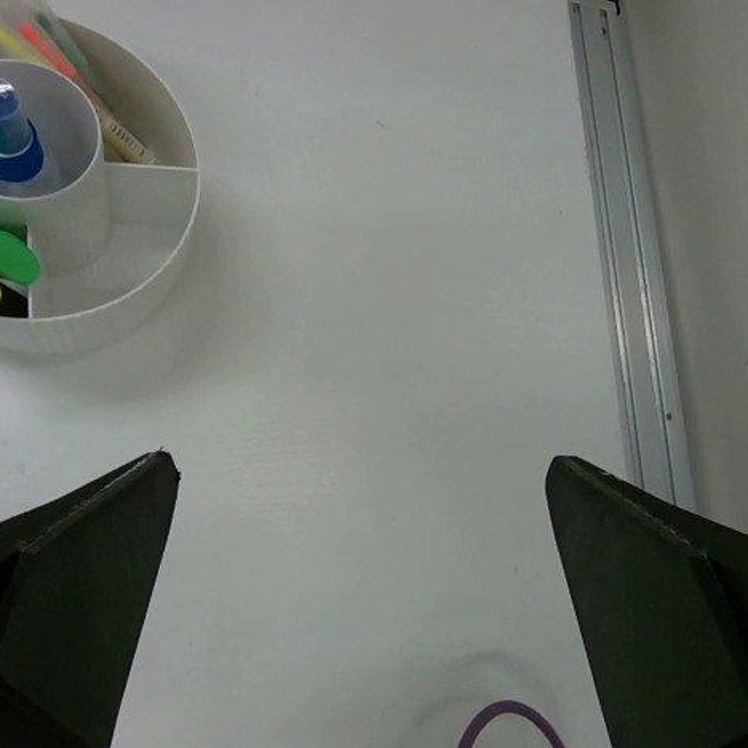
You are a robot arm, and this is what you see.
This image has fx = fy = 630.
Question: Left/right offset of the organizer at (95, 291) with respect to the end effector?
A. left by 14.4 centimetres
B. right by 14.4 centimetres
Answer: A

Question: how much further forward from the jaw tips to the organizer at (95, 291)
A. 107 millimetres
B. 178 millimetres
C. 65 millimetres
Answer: B

